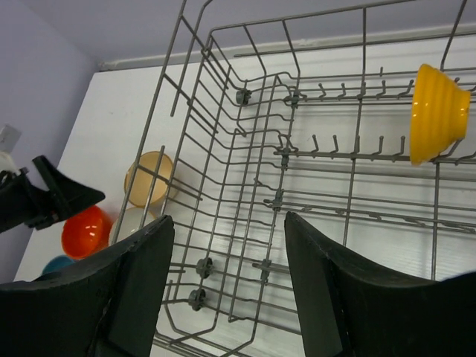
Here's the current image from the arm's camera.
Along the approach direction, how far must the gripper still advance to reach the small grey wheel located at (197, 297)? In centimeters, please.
around 8.1 cm
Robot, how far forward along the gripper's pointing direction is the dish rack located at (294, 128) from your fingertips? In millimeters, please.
around 326 mm
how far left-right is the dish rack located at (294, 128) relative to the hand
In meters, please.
right by 0.106 m
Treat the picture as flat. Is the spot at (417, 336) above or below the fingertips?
below
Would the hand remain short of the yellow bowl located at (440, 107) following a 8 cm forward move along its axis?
yes
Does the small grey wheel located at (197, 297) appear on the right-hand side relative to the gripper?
no
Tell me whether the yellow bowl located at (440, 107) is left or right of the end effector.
right
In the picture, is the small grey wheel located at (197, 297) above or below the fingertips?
below
